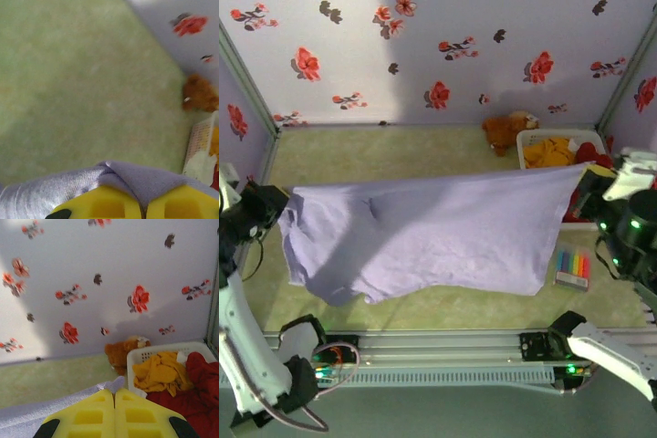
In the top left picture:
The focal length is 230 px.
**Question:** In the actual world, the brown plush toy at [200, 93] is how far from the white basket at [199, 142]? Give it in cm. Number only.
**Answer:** 16.7

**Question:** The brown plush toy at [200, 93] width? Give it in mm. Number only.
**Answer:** 135

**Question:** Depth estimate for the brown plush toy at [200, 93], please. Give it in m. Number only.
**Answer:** 0.782

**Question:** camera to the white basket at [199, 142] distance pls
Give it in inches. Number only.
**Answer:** 30.2

